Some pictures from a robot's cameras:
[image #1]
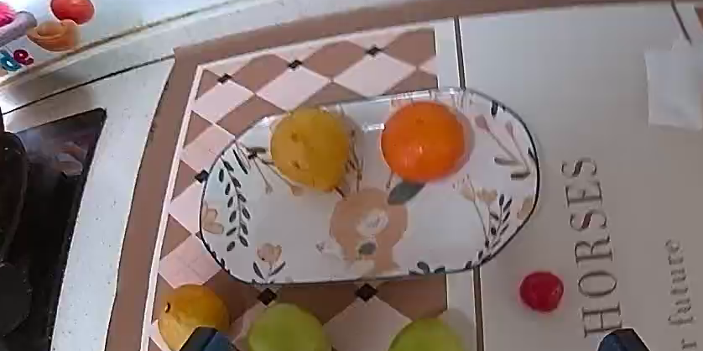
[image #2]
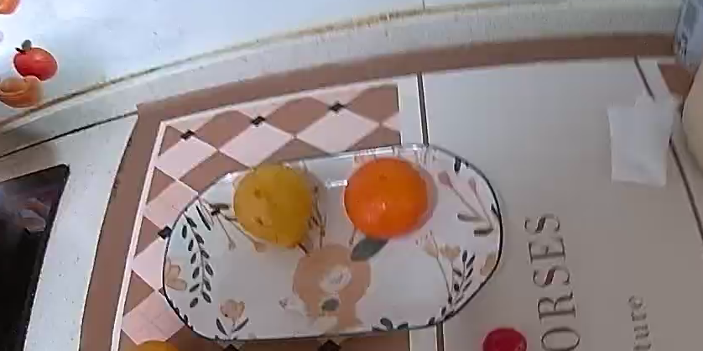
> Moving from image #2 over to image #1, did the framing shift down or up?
Down
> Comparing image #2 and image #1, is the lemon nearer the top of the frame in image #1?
Yes
